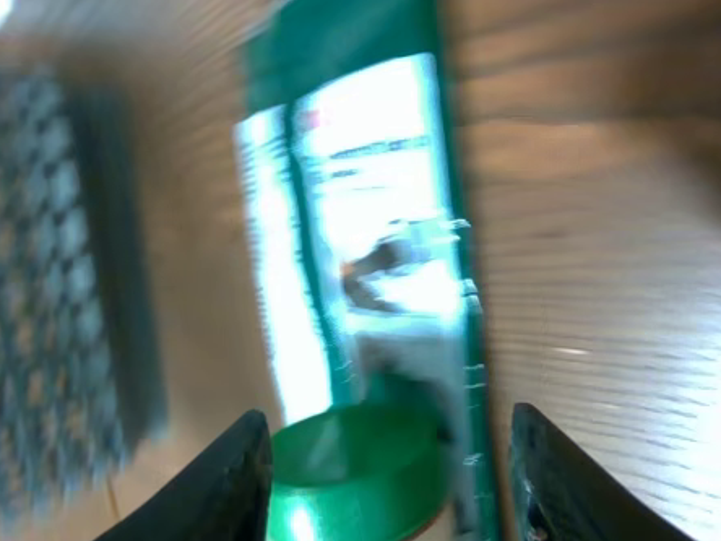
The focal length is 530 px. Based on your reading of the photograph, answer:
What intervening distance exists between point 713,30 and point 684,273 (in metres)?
0.05

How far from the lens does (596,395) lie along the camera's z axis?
147 mm

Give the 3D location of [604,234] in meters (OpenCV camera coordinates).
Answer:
(0.064, -0.009, 0.135)

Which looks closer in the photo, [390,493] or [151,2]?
[390,493]

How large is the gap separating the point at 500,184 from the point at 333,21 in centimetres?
9.0

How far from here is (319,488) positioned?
15.7 cm

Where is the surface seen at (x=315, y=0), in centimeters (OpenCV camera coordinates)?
(-1.7, -10.1, 19.6)

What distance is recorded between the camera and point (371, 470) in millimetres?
162

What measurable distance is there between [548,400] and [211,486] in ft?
0.40

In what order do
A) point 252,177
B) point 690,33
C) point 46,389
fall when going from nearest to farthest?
1. point 690,33
2. point 252,177
3. point 46,389

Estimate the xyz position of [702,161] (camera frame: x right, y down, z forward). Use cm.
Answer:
(7.6, -2.4, 11.3)

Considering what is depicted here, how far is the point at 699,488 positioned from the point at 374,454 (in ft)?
0.30

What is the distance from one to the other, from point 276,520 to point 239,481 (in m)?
0.09

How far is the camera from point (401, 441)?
0.18 metres

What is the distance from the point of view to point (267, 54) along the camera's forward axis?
22.7 centimetres

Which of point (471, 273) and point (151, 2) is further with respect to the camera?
point (151, 2)

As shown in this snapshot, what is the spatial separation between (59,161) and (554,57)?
0.38 metres

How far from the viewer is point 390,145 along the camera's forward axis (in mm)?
179

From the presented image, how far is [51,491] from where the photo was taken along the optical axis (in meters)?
0.41

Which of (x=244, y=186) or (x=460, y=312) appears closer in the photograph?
(x=460, y=312)

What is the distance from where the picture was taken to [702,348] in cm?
12.2

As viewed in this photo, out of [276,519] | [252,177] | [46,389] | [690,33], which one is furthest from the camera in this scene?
[46,389]

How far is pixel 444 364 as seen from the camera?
0.591 feet
